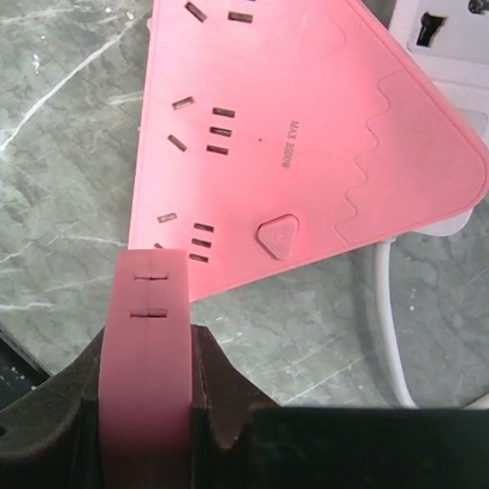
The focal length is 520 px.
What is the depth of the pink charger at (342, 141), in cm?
16.7
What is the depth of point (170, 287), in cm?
11.6
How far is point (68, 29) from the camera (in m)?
0.191
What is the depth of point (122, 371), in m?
0.096
